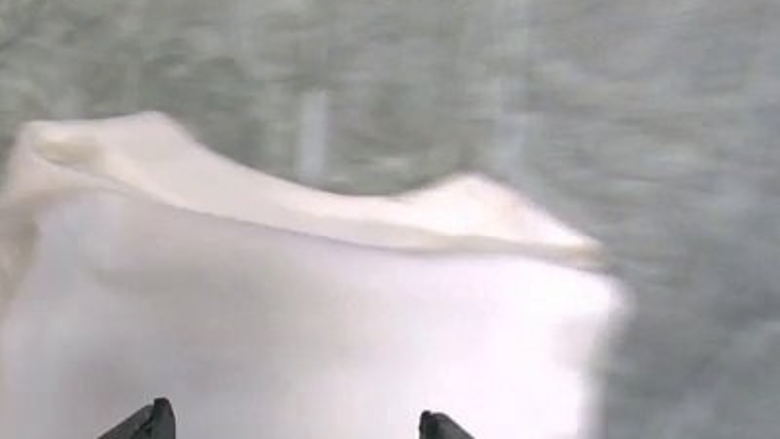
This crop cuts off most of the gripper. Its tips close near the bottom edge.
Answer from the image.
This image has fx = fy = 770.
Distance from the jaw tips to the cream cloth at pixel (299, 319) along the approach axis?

roughly 87 mm

